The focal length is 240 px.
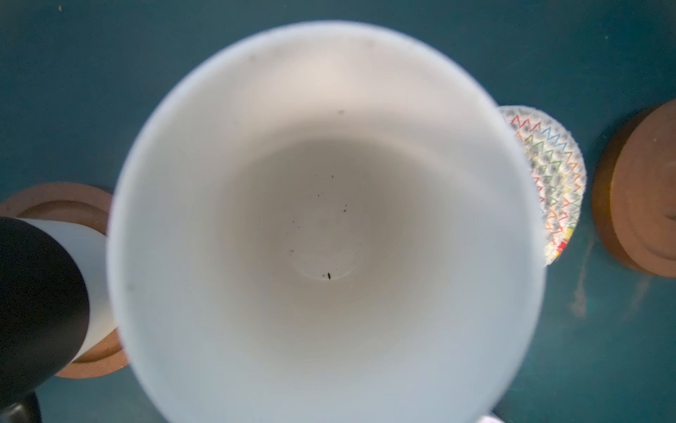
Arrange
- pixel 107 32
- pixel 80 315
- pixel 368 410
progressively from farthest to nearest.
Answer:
pixel 107 32 > pixel 80 315 > pixel 368 410

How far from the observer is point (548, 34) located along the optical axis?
0.488 ft

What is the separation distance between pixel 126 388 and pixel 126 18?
213 millimetres

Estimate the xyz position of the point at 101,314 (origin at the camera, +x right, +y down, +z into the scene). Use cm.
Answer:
(-11.9, 3.9, 12.1)

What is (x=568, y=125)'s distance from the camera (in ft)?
0.506

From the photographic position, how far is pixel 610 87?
153 millimetres

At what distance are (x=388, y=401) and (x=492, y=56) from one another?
18.9 centimetres

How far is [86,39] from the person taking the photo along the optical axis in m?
0.137

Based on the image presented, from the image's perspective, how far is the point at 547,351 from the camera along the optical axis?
0.168 meters

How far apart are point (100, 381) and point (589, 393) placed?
34.2 cm

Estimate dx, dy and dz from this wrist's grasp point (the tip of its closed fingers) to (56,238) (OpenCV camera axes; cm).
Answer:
(-13.1, -4.9, 1.9)

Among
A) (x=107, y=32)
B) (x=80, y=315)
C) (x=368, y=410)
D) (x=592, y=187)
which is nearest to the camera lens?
(x=368, y=410)

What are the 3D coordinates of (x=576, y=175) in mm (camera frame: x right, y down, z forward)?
(156, -35, 151)

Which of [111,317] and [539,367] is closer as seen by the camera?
[111,317]

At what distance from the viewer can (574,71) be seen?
0.151 metres

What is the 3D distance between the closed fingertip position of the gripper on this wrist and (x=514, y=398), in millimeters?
163

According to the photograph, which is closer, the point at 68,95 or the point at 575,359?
the point at 68,95

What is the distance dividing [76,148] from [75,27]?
64 mm

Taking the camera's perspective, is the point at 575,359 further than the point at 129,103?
Yes

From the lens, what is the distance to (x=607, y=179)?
15.3 cm

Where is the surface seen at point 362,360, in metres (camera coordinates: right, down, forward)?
(0.010, 0.040, 0.081)

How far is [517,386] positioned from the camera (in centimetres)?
16.9

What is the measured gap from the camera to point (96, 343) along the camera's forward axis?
125 mm

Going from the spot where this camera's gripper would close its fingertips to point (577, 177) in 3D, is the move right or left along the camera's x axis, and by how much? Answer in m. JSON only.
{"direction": "right", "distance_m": 0.158}

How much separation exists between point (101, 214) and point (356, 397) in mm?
173

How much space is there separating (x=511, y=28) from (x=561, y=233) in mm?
125

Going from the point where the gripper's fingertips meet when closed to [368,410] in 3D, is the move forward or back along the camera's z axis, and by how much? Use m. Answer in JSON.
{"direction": "back", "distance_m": 0.030}
